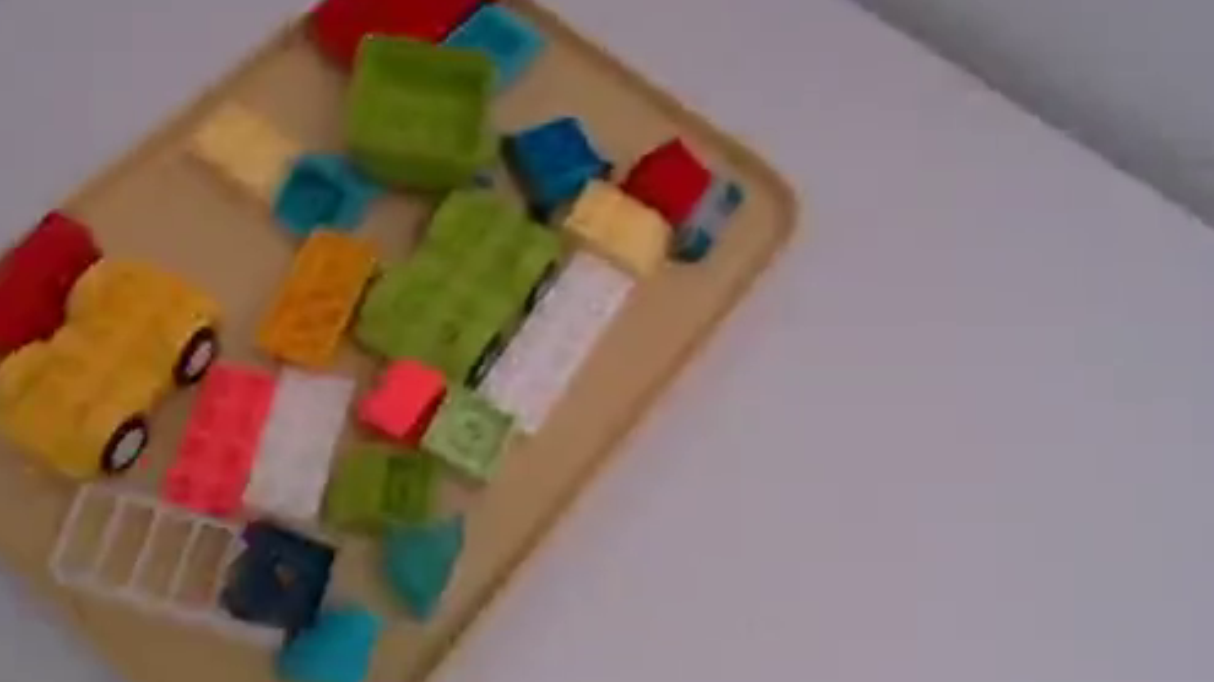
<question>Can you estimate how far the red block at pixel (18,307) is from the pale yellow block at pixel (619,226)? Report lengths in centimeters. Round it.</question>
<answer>I get 27 cm.</answer>
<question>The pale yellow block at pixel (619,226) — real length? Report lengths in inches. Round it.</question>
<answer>It's 2 in long.</answer>
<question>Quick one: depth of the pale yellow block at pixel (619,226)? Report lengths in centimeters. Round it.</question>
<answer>It's 45 cm away.</answer>
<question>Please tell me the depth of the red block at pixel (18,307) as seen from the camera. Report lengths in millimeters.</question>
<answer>396 mm from the camera.</answer>
